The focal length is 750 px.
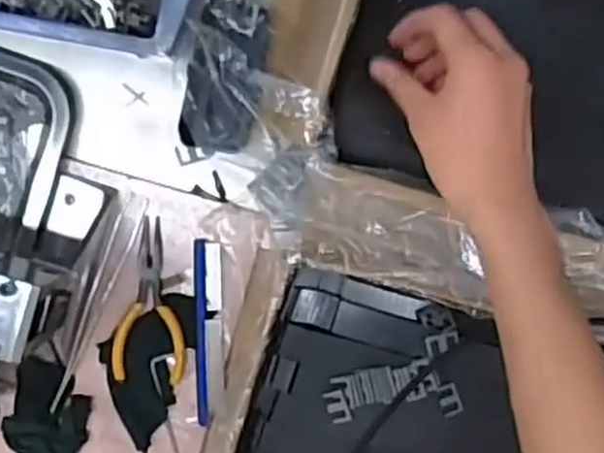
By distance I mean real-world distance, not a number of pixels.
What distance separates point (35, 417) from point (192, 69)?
0.942 feet

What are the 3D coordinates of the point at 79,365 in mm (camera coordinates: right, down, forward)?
(-172, 108, 586)

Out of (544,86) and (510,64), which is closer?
(510,64)

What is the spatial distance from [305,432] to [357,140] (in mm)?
236

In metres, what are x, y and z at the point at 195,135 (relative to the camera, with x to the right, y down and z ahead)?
(-0.076, -0.065, 0.548)

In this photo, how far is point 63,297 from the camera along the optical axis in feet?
1.53

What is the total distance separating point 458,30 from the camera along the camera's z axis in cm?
46.0

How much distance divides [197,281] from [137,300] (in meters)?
0.05

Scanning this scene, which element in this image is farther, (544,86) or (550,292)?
(544,86)

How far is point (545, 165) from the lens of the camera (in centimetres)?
61.1

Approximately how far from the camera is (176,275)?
1.937 feet

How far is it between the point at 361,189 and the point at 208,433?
227 millimetres

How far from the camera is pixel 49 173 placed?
22.10 inches

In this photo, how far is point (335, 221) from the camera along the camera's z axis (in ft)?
1.80

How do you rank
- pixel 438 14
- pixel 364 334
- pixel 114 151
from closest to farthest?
pixel 438 14
pixel 364 334
pixel 114 151

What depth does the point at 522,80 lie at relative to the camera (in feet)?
1.50

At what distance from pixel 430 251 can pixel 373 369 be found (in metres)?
0.10

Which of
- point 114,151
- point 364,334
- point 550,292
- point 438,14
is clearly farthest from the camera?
point 114,151

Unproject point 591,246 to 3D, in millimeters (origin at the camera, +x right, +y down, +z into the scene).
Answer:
(210, 15, 535)

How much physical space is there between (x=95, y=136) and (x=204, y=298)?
0.15 metres

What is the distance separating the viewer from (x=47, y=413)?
1.890 feet

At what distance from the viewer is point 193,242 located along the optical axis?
57.9cm

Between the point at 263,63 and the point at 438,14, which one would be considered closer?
the point at 438,14
